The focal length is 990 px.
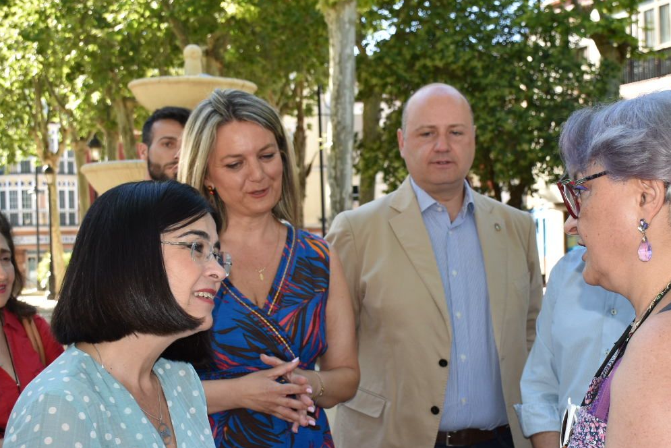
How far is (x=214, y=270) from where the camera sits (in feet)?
8.81

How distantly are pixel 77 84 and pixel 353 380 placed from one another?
2654 centimetres

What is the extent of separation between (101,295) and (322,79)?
25.7m

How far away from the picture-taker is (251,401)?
3175 millimetres

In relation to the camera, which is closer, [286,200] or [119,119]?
[286,200]

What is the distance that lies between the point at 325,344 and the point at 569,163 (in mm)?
1654

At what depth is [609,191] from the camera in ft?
6.72

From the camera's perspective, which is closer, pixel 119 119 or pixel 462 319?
pixel 462 319

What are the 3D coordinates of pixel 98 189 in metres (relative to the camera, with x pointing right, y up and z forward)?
(-2.12, 0.30, 9.00)

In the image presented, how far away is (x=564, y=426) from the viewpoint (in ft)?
7.65

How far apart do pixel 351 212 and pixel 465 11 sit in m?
17.7

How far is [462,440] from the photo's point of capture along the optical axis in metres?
4.21

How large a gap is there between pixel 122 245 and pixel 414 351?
6.49 ft

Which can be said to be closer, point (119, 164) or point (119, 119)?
point (119, 164)

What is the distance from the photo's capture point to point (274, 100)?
2831 centimetres

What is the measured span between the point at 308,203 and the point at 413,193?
56902 mm

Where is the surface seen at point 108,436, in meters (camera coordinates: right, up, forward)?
(-0.55, -0.51, 2.40)

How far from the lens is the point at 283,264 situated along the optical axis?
3595mm

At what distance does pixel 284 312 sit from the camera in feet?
11.4

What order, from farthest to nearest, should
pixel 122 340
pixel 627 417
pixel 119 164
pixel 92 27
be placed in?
pixel 92 27, pixel 119 164, pixel 122 340, pixel 627 417

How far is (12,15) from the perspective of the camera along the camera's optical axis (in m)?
29.1

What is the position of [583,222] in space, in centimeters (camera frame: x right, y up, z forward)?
(54, 0, 211)

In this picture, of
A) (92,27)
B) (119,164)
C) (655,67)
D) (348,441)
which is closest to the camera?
(348,441)
